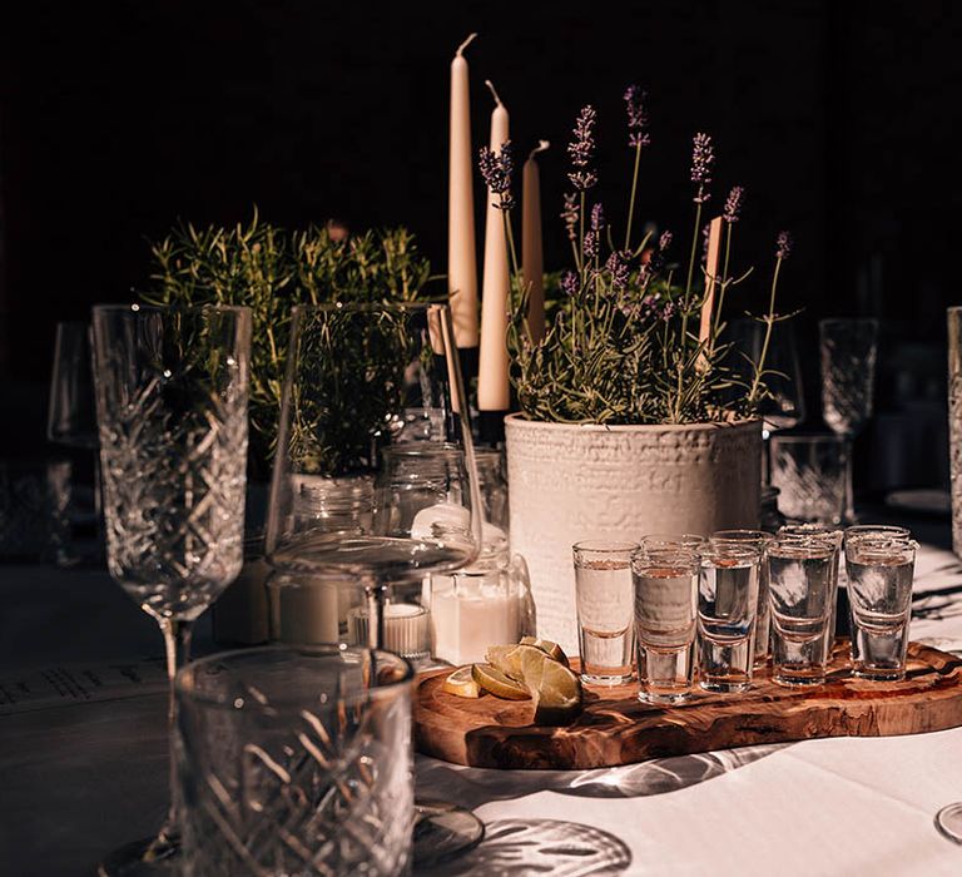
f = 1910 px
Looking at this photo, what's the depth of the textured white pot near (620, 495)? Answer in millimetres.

1104 millimeters

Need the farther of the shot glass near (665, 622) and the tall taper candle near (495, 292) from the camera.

the tall taper candle

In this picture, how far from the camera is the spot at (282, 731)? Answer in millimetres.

781 millimeters

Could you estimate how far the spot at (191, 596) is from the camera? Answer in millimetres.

891 millimeters

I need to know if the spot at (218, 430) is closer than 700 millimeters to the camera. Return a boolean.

false

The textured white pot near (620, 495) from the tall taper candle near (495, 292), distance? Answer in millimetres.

180 millimeters

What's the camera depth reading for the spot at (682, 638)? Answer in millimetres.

1031 millimeters

